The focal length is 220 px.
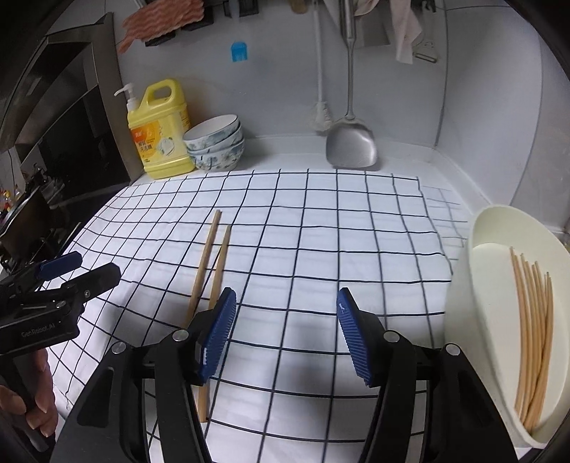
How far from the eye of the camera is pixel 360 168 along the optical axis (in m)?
0.37

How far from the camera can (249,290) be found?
21.9 centimetres

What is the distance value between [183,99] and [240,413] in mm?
510

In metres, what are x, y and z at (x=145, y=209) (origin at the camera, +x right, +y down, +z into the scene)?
(-0.269, -0.065, 0.352)

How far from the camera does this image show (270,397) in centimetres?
14.4

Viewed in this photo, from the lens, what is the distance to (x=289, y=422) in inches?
5.00

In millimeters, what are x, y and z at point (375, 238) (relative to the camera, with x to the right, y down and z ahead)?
(110, -6, 255)

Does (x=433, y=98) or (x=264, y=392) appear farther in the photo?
(x=433, y=98)

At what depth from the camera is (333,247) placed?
25.2 centimetres

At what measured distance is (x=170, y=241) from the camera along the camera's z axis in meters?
0.28

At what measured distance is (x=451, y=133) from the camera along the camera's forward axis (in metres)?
0.32

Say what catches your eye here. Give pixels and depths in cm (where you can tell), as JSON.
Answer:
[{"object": "yellow detergent jug", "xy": [160, 132], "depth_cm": 35.4}, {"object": "cream holder", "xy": [499, 228]}, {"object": "metal spatula", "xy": [351, 146], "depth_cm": 34.4}, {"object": "checked cloth", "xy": [321, 232], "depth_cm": 27.0}]

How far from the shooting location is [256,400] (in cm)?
14.3

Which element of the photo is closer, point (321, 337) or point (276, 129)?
point (321, 337)

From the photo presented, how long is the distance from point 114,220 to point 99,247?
0.08 meters

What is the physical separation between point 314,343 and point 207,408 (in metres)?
0.11

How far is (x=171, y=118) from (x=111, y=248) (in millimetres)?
271

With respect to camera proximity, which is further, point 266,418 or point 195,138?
point 195,138
